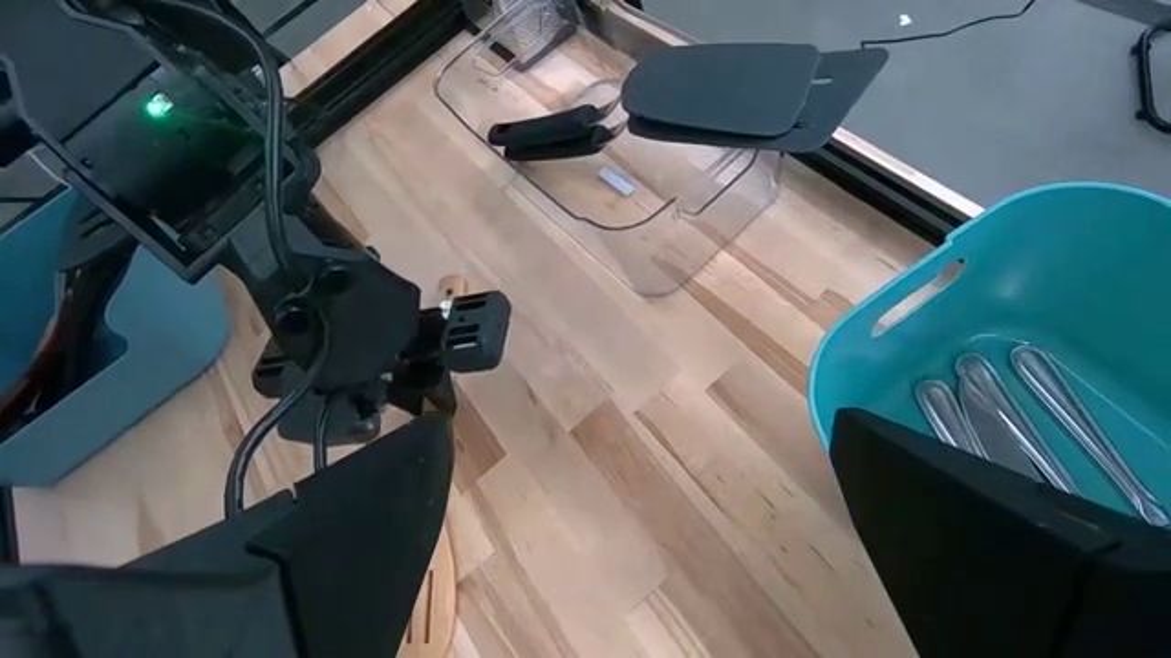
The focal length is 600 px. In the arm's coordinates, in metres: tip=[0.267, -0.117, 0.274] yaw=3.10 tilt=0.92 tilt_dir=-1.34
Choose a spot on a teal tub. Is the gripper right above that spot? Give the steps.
Teal tub: at (1058, 286)
Going straight down, the gripper lands at: (777, 587)
Offset right in the image ≈ 0.174 m
Offset up in the image ≈ 0.141 m
Image right, in the arm's axes = (cos(yaw), sin(yaw)) = (cos(3.10), sin(3.10)) = (-0.999, 0.042)
Image up, in the arm's axes = (-sin(yaw), cos(yaw)) = (-0.042, -0.999)
Move = offset right × image right + offset up × image up = 0.174 × (-0.999, 0.042) + 0.141 × (-0.042, -0.999) = (-0.180, -0.134) m
New position = tip + move = (0.267, -0.117) + (-0.180, -0.134) = (0.087, -0.251) m
Distance to move = √((-0.180)² + (-0.134)²) = 0.224 m
Lined up (within 0.02 m)? 0.224 ≥ 0.02, so no
